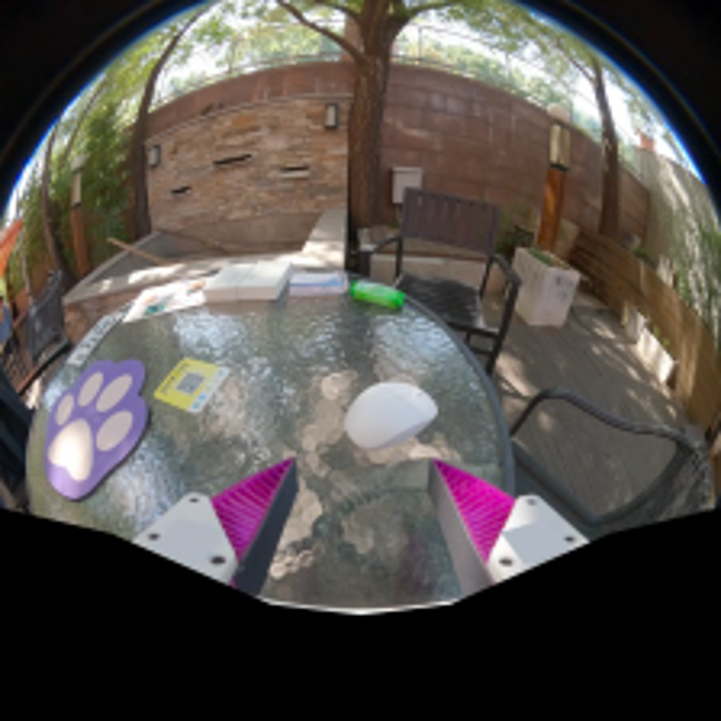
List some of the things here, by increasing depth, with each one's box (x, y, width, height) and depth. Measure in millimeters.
1. white computer mouse: [344, 383, 94, 68], 252 mm
2. yellow card: [154, 357, 75, 55], 307 mm
3. green bottle: [351, 280, 55, 29], 463 mm
4. white box: [206, 261, 87, 42], 484 mm
5. black metal chair: [360, 190, 161, 183], 1193 mm
6. white box: [512, 248, 67, 77], 1749 mm
7. white box: [393, 167, 29, 36], 2581 mm

